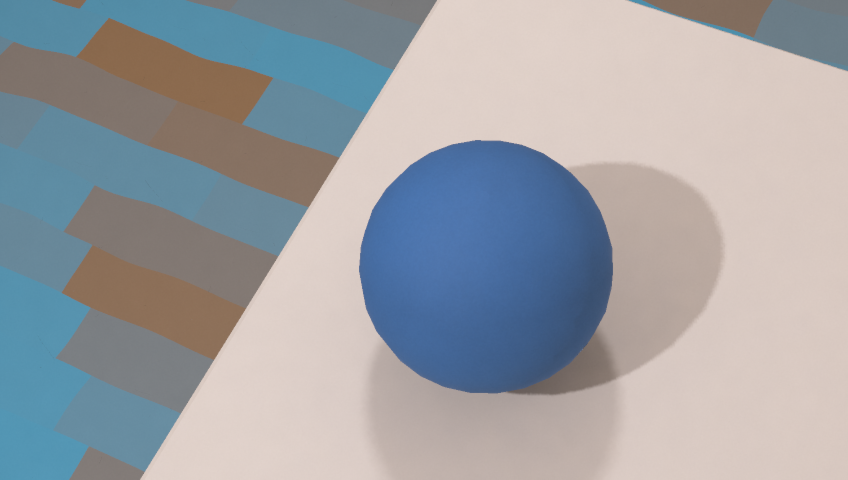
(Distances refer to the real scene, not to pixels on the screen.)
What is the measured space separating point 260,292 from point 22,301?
1006mm

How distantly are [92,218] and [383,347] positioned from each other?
1.055 m

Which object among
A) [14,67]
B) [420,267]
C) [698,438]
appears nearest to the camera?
[420,267]

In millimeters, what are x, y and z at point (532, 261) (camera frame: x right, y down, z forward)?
(26, 5, 369)

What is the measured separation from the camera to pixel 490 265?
36.7cm

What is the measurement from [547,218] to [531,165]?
1.7cm

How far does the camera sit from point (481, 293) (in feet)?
1.207

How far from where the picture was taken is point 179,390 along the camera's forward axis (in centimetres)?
133.4

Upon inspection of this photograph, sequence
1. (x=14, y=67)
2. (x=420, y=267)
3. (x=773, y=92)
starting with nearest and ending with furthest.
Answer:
(x=420, y=267) < (x=773, y=92) < (x=14, y=67)

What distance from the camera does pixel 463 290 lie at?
36.8 centimetres

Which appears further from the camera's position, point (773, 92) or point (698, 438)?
point (773, 92)

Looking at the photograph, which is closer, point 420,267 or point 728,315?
point 420,267

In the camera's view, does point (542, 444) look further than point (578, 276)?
Yes

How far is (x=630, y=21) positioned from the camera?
485mm

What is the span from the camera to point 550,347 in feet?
1.242

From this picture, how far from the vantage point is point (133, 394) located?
1335 millimetres

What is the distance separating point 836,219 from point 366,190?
0.138m

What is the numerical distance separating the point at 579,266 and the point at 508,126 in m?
0.100

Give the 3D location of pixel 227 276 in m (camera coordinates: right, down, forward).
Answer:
(-0.180, 0.033, 1.393)

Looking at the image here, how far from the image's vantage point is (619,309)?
0.430m

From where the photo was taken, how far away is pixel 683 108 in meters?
0.465

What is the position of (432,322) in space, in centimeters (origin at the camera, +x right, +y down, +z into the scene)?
(0.2, 2.0, 37.4)
